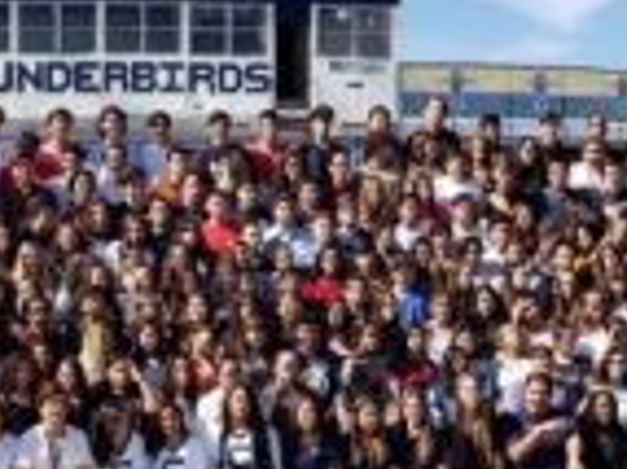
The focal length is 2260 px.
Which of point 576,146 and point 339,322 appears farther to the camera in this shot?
point 576,146

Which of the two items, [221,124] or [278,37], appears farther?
[278,37]

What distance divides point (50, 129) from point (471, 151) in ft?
12.2

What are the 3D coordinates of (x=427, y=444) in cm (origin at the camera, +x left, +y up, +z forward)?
(-76, -146, 1593)

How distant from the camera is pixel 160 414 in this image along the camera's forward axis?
15572mm

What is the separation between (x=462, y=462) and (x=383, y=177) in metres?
3.77

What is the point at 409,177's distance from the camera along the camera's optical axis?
1947 centimetres

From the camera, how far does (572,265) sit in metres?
18.2

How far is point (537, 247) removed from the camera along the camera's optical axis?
18533 mm

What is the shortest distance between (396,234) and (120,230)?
2.24 meters

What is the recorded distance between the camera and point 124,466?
15433mm

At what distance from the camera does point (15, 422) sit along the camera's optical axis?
610 inches

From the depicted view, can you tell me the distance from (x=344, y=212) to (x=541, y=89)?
1469 inches

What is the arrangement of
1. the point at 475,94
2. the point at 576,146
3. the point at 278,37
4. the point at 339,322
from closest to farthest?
1. the point at 339,322
2. the point at 576,146
3. the point at 278,37
4. the point at 475,94

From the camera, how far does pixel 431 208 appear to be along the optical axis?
18973 mm

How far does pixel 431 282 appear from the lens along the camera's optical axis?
17.6m

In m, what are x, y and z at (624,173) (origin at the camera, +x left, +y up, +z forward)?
(-2.66, 0.54, 20.10)

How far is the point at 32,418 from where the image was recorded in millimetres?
15579

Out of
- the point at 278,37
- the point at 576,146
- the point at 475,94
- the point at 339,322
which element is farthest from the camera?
the point at 475,94

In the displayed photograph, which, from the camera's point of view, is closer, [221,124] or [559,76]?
[221,124]

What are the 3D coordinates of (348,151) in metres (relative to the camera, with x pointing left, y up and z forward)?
(-0.28, 0.75, 20.28)

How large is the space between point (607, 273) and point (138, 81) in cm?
2035

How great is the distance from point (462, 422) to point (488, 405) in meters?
0.27
